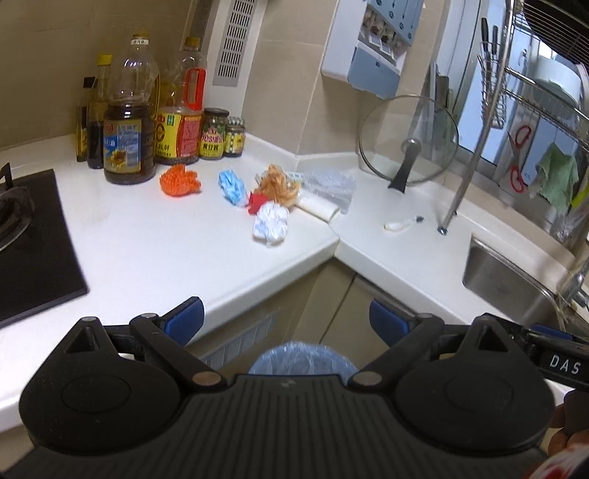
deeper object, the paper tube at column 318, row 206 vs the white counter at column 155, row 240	the paper tube
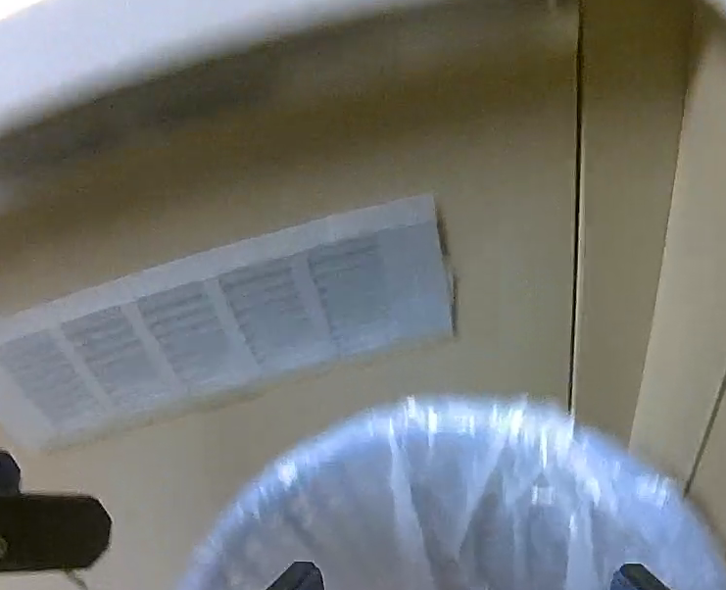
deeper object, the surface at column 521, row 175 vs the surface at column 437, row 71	the surface at column 521, row 175
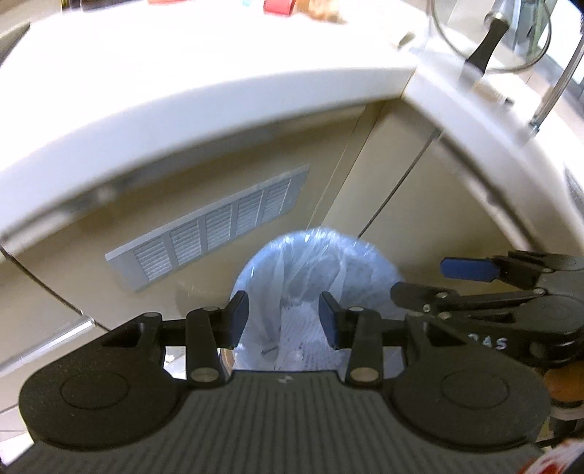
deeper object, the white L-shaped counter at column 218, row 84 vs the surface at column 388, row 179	the surface at column 388, row 179
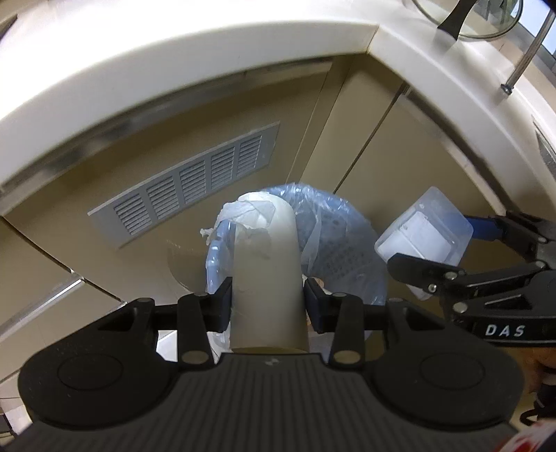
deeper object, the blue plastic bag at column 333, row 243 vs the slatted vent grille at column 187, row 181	the blue plastic bag
